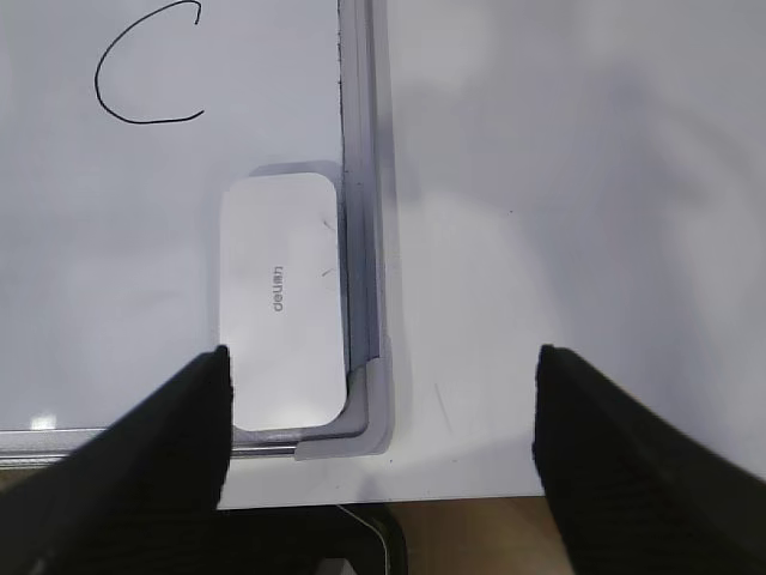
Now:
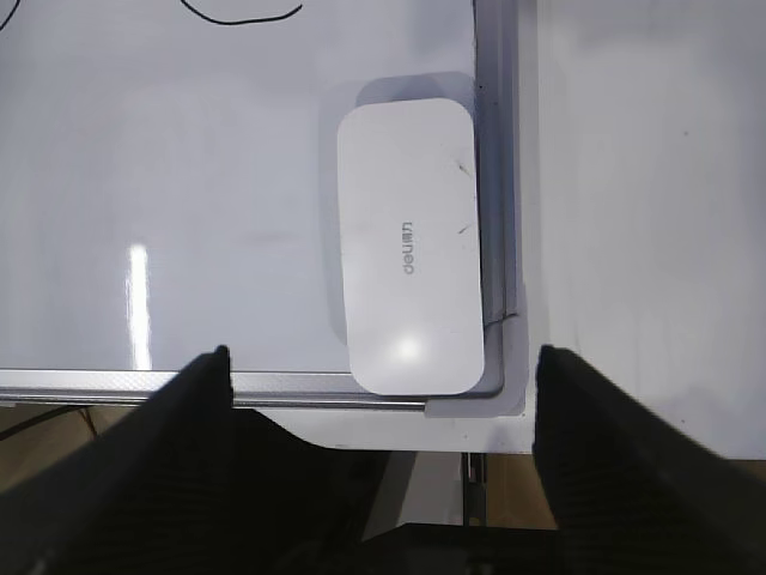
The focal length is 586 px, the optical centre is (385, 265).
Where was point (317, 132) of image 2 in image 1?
[209, 207]
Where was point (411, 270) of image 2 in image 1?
[280, 307]
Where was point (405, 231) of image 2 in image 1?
[276, 274]
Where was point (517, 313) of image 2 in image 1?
[380, 356]
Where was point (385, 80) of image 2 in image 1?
[270, 166]
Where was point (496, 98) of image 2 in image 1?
[359, 180]
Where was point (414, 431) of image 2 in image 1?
[287, 484]
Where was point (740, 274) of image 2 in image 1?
[565, 321]
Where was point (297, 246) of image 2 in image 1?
[183, 304]
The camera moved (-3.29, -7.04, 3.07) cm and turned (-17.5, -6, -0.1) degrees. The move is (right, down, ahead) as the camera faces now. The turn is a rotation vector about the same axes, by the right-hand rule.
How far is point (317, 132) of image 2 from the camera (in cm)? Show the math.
Match in image 1: (209, 207)
Lens distortion: small
With the camera's turn undone = (209, 207) rotated by (17.5, 6, 0.1) degrees = (263, 18)
Parallax in y = 18 - 132 = -114 px
Pixels from centre = 18 - 265 = -247 px
Depth = (focal length * move down - pixels from centre * move ahead) / parallax = (586 * (-7.04) - (-247) * 3.07) / (-114) = (-4125.44 - (-758.29)) / (-114) = -3367.15 / (-114) = 29.5 cm
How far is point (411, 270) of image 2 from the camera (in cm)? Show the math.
Match in image 1: (280, 307)
Lens distortion: small
With the camera's turn undone = (280, 307) rotated by (17.5, 6, 0.1) degrees = (341, 126)
Parallax in y = 126 - 270 = -144 px
Pixels from centre = 126 - 265 = -139 px
Depth = (focal length * move down - pixels from centre * move ahead) / parallax = (586 * (-7.04) - (-139) * 3.07) / (-144) = (-4125.44 - (-426.73)) / (-144) = -3698.71 / (-144) = 25.7 cm
